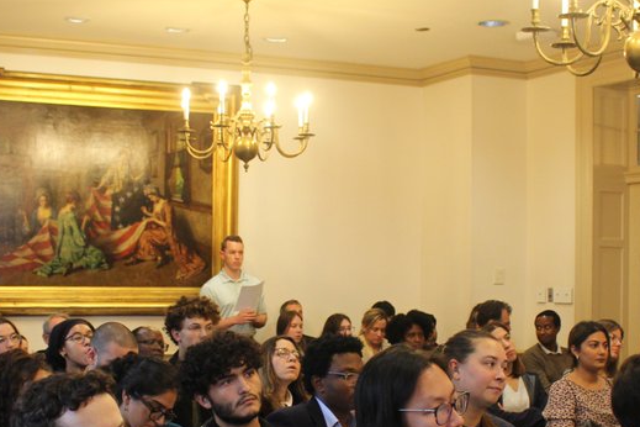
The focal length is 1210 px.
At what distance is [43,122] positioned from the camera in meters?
9.85

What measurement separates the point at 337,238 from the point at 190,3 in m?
2.98

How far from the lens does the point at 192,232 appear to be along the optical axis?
10.3m

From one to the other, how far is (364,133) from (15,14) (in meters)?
3.38

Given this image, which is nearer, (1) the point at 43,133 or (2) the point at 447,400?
(2) the point at 447,400

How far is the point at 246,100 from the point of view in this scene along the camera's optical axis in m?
8.46

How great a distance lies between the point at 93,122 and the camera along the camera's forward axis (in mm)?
10014

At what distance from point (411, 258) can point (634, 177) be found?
2.22 m

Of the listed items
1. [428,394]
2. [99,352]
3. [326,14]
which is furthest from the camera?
[326,14]

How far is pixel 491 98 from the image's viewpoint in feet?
34.7

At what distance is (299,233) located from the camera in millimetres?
10755

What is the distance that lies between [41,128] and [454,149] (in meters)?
3.54

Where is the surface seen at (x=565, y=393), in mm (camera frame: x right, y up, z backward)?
(1131, -825, -5485)

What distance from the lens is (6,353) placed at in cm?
373

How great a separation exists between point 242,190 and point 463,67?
218 cm

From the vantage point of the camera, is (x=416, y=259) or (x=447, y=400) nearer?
(x=447, y=400)

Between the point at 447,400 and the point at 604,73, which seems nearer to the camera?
the point at 447,400

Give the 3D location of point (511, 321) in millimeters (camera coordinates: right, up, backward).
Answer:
(1639, -923, -10267)

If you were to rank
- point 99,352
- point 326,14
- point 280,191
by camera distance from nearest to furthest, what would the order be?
point 99,352 → point 326,14 → point 280,191

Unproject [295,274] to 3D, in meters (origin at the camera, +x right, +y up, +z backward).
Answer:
(-0.22, -0.54, -10.71)

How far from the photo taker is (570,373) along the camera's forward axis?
5667 millimetres

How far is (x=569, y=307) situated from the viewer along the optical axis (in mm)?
10158

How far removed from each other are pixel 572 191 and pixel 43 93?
175 inches
